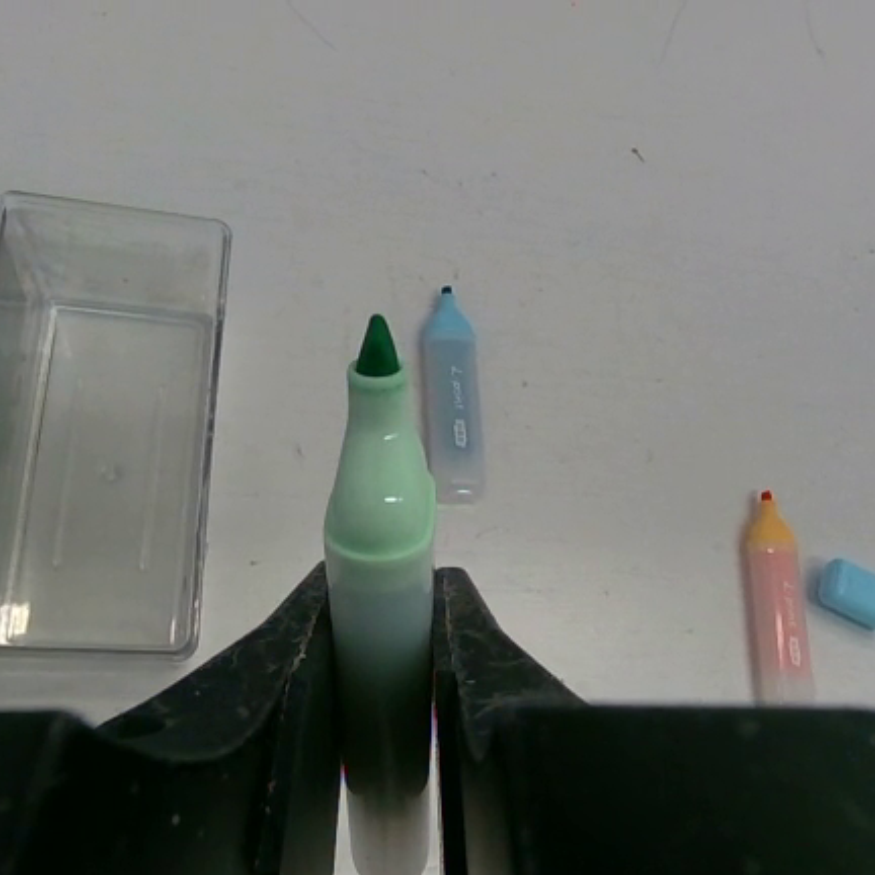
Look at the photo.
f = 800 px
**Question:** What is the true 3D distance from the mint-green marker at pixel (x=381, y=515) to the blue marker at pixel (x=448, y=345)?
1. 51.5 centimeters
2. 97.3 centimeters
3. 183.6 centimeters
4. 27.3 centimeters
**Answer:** 4. 27.3 centimeters

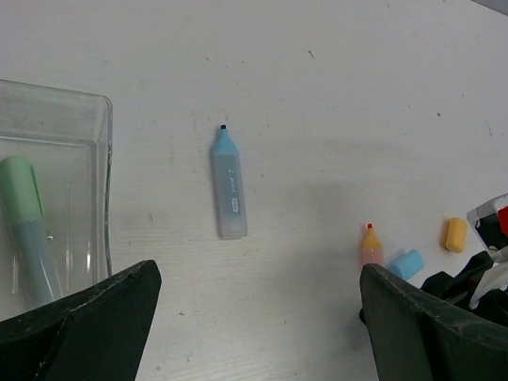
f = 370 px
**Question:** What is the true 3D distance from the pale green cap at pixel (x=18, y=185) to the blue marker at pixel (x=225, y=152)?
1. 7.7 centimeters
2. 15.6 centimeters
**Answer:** 2. 15.6 centimeters

